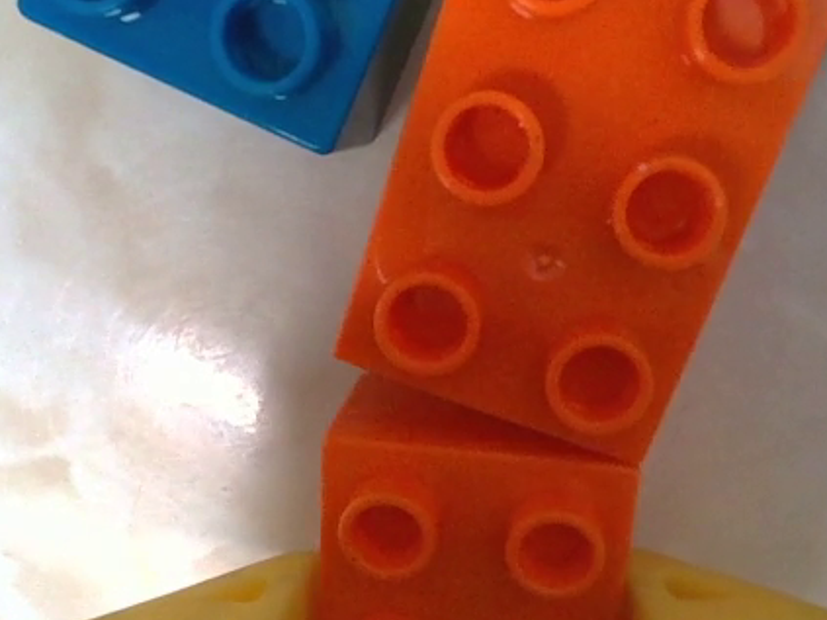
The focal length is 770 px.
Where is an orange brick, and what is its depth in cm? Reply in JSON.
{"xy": [472, 593], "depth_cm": 7.7}
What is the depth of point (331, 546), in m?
0.08
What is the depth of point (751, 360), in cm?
8.9
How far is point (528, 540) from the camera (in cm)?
7.6
